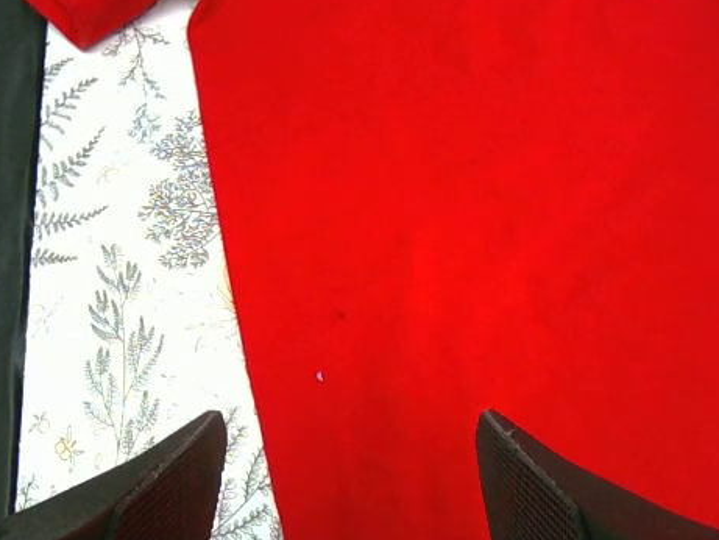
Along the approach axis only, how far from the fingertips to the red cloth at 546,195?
133 millimetres.
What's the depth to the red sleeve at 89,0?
292 millimetres.
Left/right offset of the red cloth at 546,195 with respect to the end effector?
Right by 81 millimetres.
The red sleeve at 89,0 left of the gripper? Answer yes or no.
Yes.
